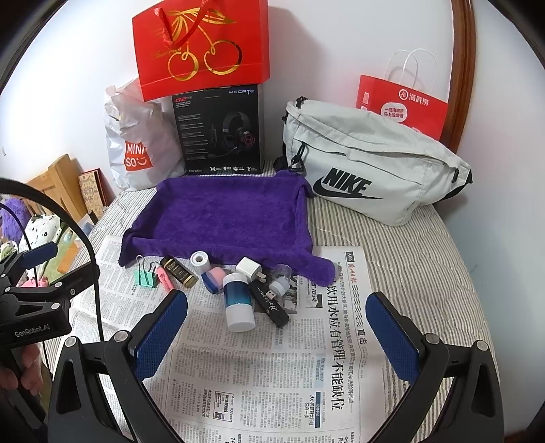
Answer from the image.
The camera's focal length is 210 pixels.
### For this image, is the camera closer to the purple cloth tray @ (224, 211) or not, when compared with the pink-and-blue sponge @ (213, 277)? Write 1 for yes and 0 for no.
0

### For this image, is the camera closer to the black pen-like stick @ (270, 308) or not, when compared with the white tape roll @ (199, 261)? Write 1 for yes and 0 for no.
1

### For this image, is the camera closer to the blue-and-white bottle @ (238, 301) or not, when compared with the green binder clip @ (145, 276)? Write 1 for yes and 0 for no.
1

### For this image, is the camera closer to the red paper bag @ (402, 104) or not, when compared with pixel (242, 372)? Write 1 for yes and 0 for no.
0

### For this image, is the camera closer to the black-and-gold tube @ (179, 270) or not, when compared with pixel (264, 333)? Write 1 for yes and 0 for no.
0

